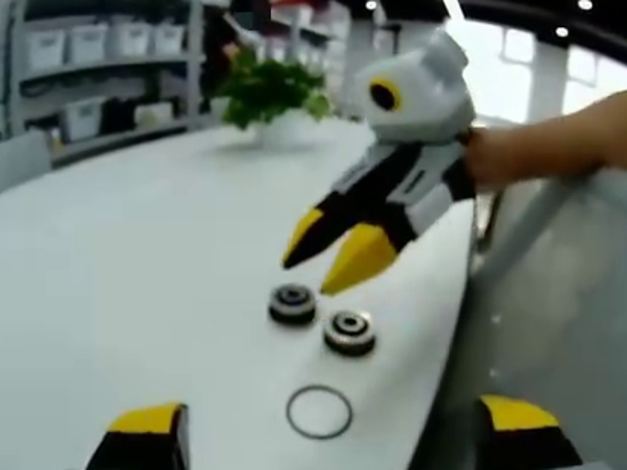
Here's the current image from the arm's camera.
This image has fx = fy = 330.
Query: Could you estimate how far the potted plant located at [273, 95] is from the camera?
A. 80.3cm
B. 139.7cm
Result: A
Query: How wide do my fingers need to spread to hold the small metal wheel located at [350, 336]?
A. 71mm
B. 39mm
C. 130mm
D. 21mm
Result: B
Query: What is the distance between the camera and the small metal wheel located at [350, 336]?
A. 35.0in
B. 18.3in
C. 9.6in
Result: C
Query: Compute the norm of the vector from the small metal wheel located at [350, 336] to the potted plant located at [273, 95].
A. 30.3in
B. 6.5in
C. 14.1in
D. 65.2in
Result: A
